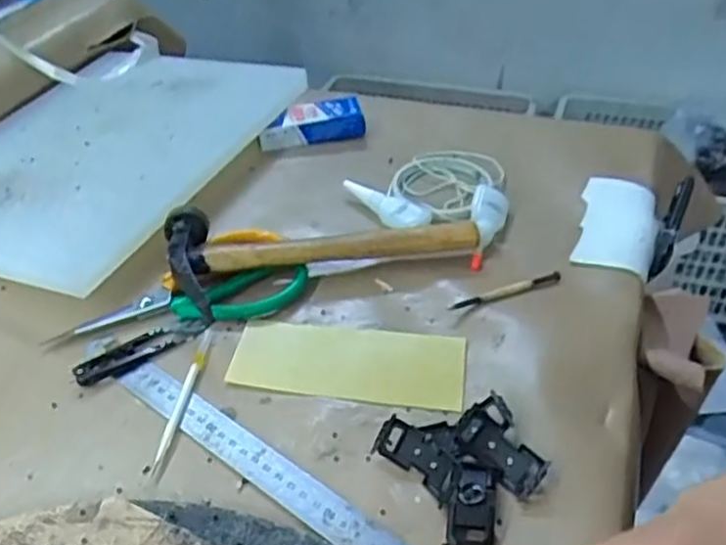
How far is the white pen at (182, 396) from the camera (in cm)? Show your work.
Edges: (211, 329), (152, 479)
True size across the line of sight ≈ 10.5 cm
Size in the image = √((211 - 152)² + (479 - 329)²) = 161 px
Focal length ≈ 730 px
Distance from the camera = focal length × true size / size in the image = 730 × 10.5 / 161 = 47.6 cm
